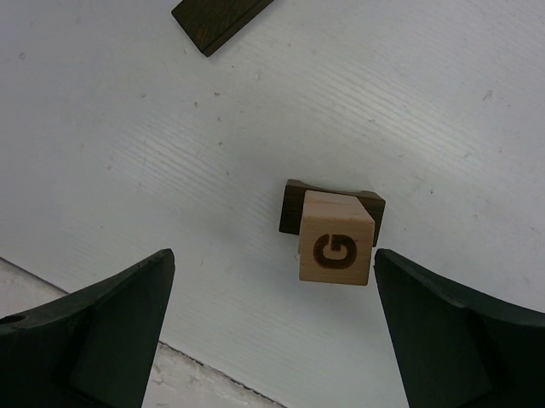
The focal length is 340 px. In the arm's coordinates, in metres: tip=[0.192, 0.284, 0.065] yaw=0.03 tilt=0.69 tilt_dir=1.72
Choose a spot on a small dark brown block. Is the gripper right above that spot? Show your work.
Small dark brown block: pixel (294, 200)
Going straight down, the gripper lands at: (286, 222)
Offset right in the image: about 0.005 m
Offset up in the image: about 0.014 m
Image right, in the arm's axes = (cos(yaw), sin(yaw)) = (cos(0.03), sin(0.03)) = (1.000, 0.030)
Image up, in the arm's axes = (-sin(yaw), cos(yaw)) = (-0.030, 1.000)
Move = offset right * image right + offset up * image up = 0.005 * (1.000, 0.030) + 0.014 * (-0.030, 1.000) = (0.005, 0.014) m
New position = tip + move = (0.192, 0.284) + (0.005, 0.014) = (0.197, 0.298) m
Length of the move = sqrt(0.005^2 + 0.014^2) = 0.015 m
Lined up (within 0.02 m)? 0.015 < 0.02, so yes
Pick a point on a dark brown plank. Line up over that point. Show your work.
Dark brown plank: pixel (220, 15)
Going straight down, the gripper lands at: (286, 222)
Offset right in the image: about -0.039 m
Offset up in the image: about 0.120 m
Image right, in the arm's axes = (cos(yaw), sin(yaw)) = (cos(0.03), sin(0.03)) = (1.000, 0.030)
Image up, in the arm's axes = (-sin(yaw), cos(yaw)) = (-0.030, 1.000)
Move = offset right * image right + offset up * image up = -0.039 * (1.000, 0.030) + 0.120 * (-0.030, 1.000) = (-0.043, 0.119) m
New position = tip + move = (0.192, 0.284) + (-0.043, 0.119) = (0.149, 0.403) m
Length of the move = sqrt((-0.043)^2 + 0.119^2) = 0.127 m
Lined up already (within 0.02 m)? 0.127 >= 0.02, so no
